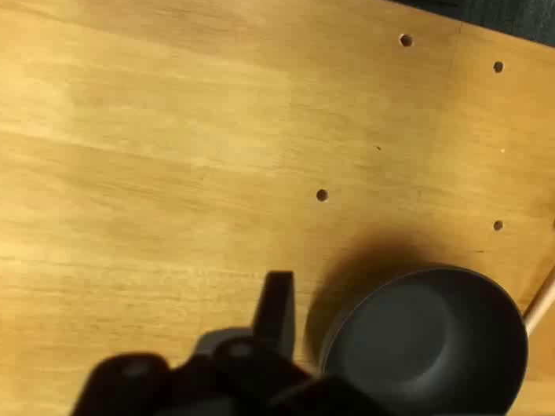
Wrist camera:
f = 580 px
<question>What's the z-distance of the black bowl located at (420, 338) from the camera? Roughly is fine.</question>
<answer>488 millimeters</answer>
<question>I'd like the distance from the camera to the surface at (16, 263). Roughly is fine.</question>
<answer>423 millimeters</answer>
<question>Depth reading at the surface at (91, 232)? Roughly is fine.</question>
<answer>426 millimeters</answer>
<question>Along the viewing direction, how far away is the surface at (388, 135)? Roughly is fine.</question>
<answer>446 millimeters</answer>
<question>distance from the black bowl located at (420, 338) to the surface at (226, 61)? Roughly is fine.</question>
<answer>278 millimeters</answer>
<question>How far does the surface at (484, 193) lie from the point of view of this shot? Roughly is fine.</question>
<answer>471 millimeters</answer>
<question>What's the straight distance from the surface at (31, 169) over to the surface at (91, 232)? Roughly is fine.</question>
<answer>56 millimeters</answer>
